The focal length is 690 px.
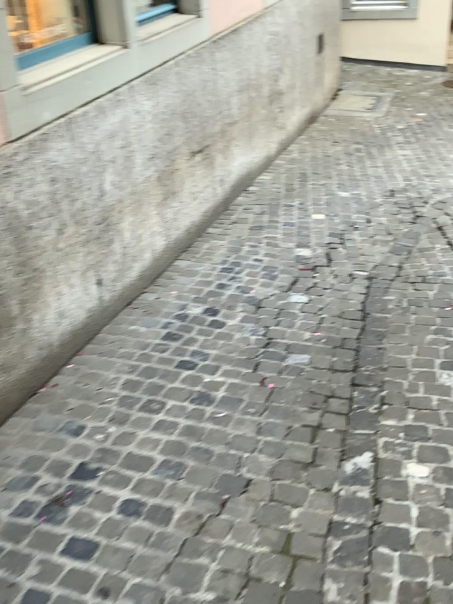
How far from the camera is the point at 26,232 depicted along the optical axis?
103 inches

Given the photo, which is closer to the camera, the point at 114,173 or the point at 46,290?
the point at 46,290

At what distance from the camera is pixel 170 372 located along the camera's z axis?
293 cm

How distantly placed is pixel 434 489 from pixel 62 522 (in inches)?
46.4

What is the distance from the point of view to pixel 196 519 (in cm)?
215

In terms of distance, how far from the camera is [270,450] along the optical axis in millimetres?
2453

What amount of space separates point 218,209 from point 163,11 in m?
1.30

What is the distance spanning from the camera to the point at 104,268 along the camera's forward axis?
326 centimetres

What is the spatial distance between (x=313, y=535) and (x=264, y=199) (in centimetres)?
320

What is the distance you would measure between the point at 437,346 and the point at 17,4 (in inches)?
96.0

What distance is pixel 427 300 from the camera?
3552mm

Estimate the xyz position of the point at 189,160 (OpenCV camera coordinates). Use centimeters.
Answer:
(-22, -86, 418)

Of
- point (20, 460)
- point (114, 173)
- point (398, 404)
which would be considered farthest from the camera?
point (114, 173)

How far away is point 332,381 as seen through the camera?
9.40 feet

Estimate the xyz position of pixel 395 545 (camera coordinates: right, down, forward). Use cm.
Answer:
(50, 71, 203)

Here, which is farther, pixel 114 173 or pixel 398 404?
pixel 114 173

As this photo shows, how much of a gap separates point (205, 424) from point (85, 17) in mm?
2014

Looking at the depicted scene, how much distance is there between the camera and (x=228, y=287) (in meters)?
3.71

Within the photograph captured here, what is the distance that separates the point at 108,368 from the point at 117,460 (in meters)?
0.63

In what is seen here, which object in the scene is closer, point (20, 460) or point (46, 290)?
point (20, 460)

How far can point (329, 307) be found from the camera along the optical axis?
351 cm

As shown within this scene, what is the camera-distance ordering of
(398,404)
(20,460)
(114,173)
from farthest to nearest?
(114,173)
(398,404)
(20,460)

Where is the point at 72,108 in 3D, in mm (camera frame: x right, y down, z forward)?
(-643, -807, 2876)
